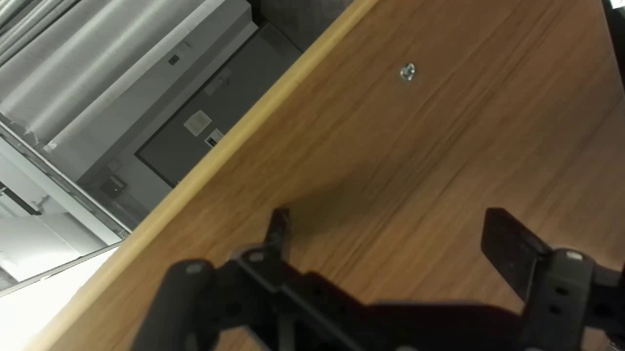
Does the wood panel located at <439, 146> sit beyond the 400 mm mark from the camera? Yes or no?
No
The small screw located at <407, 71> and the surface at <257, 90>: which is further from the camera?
The surface at <257, 90> is the more distant one.
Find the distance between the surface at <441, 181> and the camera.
Its depth is about 179 mm.
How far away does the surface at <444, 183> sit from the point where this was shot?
It's roughly 180 mm from the lens.
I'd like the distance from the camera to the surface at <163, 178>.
Estimated at 4372 mm.
